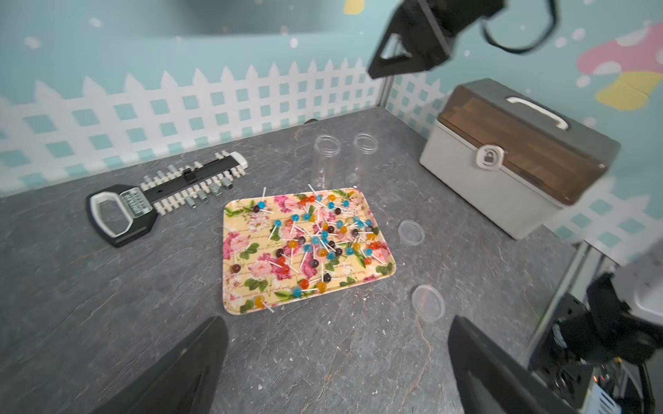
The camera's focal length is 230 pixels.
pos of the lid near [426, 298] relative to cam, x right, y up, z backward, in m (0.166, -0.164, -0.417)
